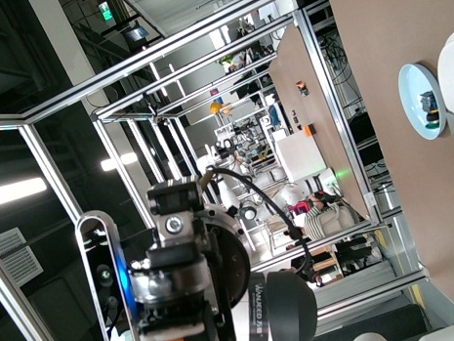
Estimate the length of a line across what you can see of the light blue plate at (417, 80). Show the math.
Real size: about 17.2 cm
Opposite edges: (410, 65), (435, 138)
Size in pixels = sqrt((435 - 410)^2 + (138 - 65)^2) = 77 px
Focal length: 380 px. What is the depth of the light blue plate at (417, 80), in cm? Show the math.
Distance from the camera = focal length * real size / size in pixels = 380 * 17.2 / 77 = 84.9 cm
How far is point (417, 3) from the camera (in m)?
0.73
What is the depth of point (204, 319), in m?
0.16
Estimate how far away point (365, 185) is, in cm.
199.0
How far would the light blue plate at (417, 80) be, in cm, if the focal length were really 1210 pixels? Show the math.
Distance from the camera = focal length * real size / size in pixels = 1210 * 17.2 / 77 = 270.3 cm
